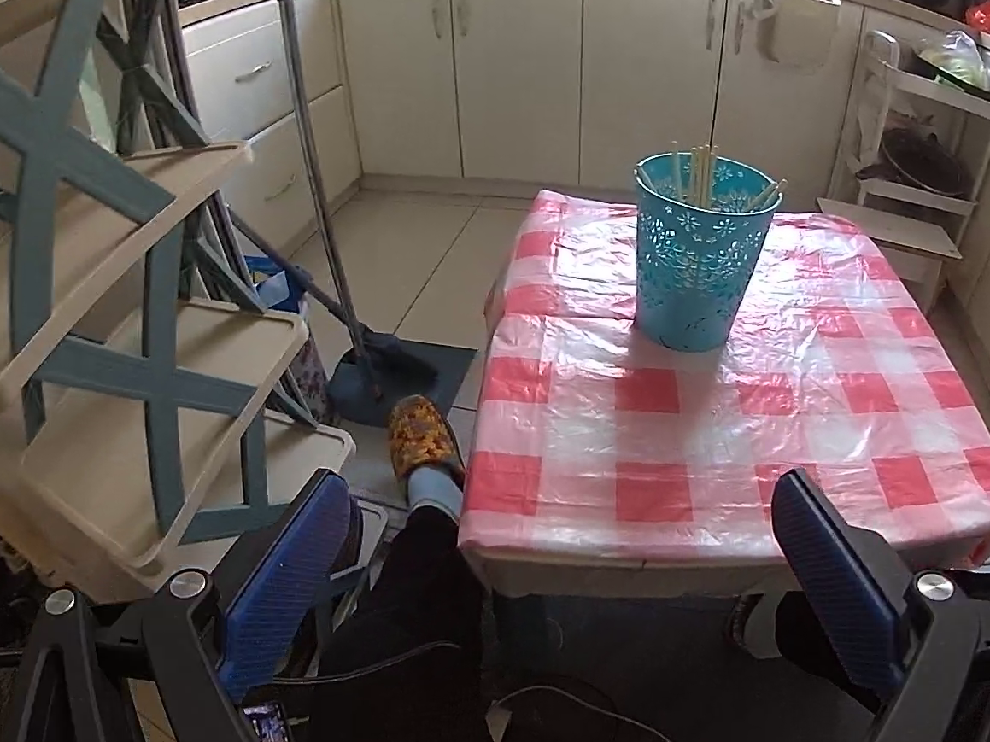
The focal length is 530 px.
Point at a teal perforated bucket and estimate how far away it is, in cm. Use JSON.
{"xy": [696, 258], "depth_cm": 43.1}
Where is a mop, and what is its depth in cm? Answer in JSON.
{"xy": [329, 248], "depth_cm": 70.1}
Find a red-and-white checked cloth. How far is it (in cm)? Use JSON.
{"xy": [731, 419], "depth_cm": 44.2}
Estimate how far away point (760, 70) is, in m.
1.211
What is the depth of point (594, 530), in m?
0.354
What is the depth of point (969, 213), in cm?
106.6
